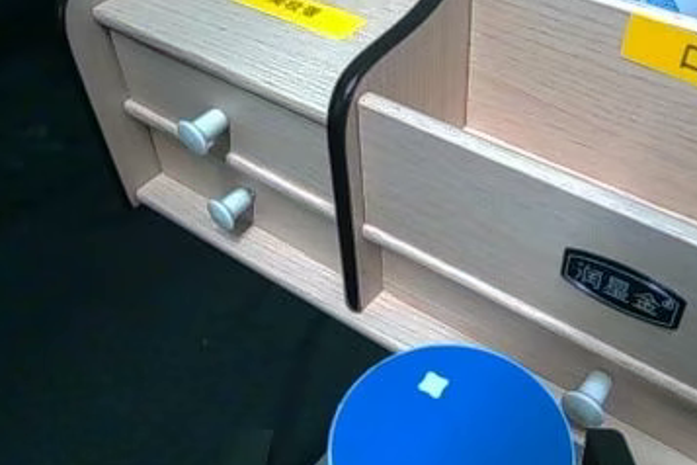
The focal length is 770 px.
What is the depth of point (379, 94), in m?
0.21
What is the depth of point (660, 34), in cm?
19.8
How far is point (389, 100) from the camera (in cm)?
19.9
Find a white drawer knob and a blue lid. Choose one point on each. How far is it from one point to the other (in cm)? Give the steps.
White drawer knob: at (200, 131), depth ≈ 24.0 cm
Blue lid: at (451, 454), depth ≈ 16.5 cm
Difference in the image plane ≈ 10.6 cm
Depth difference = 24.0 − 16.5 = 7.5 cm
Distance = √(difference in the image plane² + depth difference²) = √(10.6² + 7.5²) = 13.0 cm
